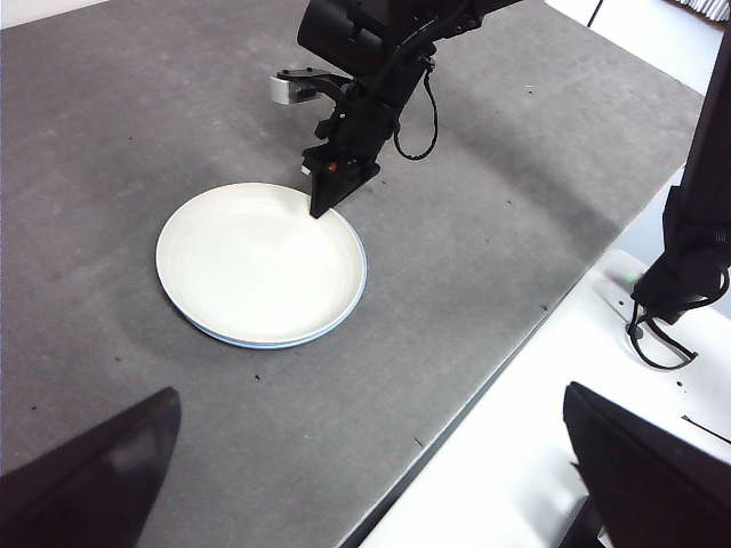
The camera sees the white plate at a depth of 531 mm.
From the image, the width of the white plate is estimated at 206 mm.
